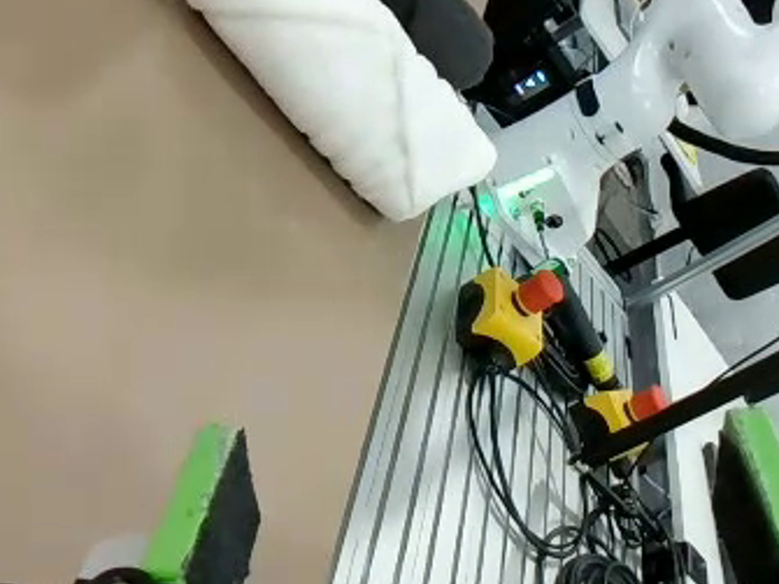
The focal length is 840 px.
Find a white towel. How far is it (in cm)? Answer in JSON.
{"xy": [322, 45], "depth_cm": 45.6}
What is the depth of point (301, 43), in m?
0.452
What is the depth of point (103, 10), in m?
0.397
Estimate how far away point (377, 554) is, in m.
0.567
